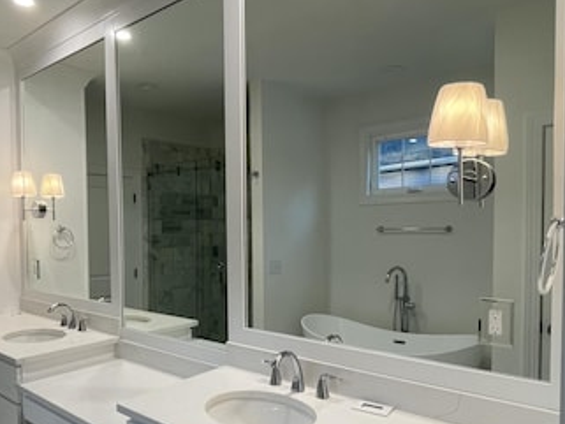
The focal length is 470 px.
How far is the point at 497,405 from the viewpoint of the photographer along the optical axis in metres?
1.30

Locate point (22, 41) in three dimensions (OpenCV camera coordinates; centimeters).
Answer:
(-167, -108, 298)

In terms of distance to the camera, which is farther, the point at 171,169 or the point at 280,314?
the point at 171,169

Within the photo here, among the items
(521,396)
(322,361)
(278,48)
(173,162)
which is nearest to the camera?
(521,396)

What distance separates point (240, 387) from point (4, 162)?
7.86 feet

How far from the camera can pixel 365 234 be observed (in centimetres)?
173

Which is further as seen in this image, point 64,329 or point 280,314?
point 64,329

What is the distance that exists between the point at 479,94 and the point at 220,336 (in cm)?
133

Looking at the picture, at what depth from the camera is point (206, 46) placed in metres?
2.10

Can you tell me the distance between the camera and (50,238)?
290cm

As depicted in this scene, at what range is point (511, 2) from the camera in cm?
141

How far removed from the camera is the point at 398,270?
1.66 m

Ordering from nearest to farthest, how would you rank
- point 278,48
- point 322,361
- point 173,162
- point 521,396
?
point 521,396 → point 322,361 → point 278,48 → point 173,162

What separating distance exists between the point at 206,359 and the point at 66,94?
186 cm

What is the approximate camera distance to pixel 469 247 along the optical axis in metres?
1.50

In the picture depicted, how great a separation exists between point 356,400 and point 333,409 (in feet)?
0.35

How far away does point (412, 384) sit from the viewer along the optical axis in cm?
143

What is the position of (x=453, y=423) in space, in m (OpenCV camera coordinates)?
(0.48, 0.61, 1.35)

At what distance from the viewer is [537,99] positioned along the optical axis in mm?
1329

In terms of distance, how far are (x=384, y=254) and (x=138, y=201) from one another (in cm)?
134

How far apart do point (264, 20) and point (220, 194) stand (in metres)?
0.71

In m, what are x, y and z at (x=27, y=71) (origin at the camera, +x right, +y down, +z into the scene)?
(-1.65, -0.90, 3.00)

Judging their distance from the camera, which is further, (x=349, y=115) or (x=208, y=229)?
(x=208, y=229)
